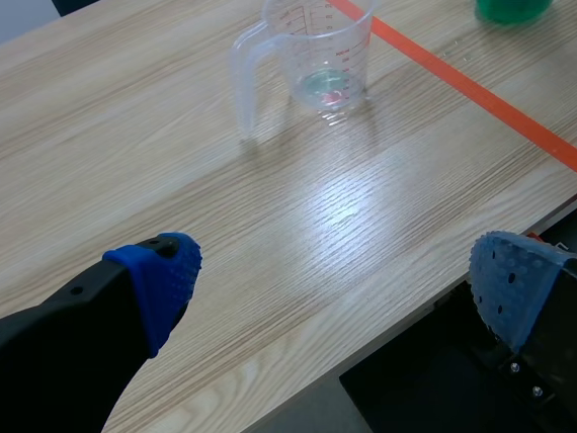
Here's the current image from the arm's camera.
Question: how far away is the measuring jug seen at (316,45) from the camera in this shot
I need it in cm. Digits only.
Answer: 31.1

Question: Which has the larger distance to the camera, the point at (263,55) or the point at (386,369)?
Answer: point at (386,369)

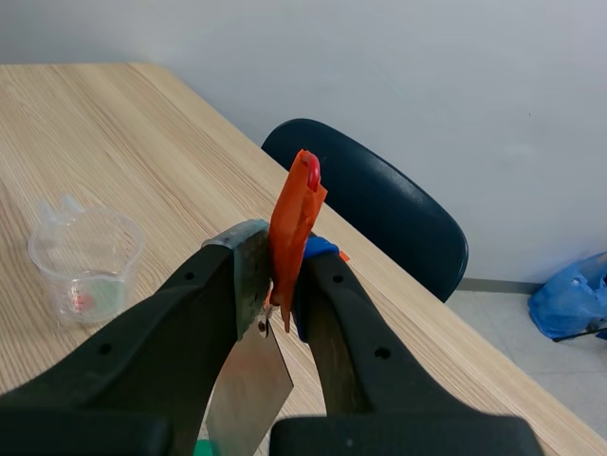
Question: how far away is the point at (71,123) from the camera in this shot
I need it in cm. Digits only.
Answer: 59.8

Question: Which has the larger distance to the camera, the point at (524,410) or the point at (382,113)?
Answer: point at (382,113)

